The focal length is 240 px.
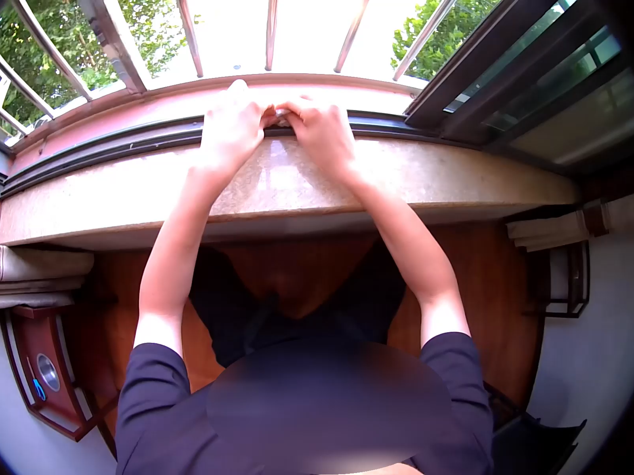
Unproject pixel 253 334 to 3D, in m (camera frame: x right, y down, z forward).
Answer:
(-0.148, 0.233, 0.537)

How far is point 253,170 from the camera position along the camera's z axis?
13.89 inches

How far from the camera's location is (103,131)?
1.034 feet

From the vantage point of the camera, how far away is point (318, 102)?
29.4 cm

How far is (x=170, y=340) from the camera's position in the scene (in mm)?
266

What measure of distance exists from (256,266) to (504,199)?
895mm

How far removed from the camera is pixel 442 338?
26.8 centimetres

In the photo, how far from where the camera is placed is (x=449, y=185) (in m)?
0.423

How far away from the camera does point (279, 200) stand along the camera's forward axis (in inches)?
13.99

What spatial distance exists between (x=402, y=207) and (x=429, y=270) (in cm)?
10.2

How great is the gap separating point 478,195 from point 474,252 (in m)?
0.765

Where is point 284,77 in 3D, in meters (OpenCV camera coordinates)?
(-0.057, -0.312, 0.397)

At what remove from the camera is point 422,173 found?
41.2 cm

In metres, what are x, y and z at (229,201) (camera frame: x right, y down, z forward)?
(-0.129, -0.053, 0.341)

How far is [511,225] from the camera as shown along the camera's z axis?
1005mm

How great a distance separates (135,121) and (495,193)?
2.580 feet

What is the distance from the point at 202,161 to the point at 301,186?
6.11 inches
